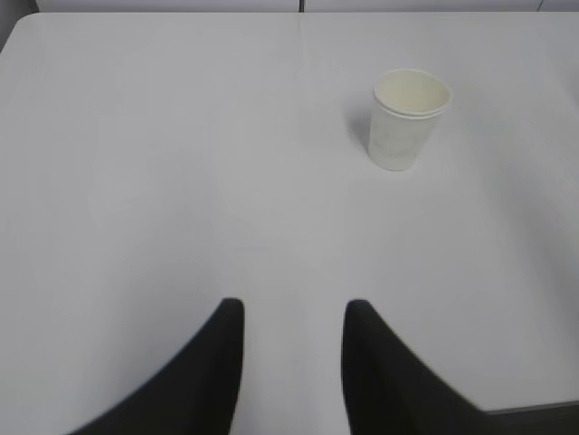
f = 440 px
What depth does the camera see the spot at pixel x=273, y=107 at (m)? 0.536 m
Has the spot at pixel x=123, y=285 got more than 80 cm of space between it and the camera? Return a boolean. False
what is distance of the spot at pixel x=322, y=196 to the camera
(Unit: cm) 44.9 cm
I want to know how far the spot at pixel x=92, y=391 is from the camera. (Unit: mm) 322 mm
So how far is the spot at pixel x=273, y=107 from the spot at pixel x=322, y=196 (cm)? 14.8 cm
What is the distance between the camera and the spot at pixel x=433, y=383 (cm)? 8.0 cm
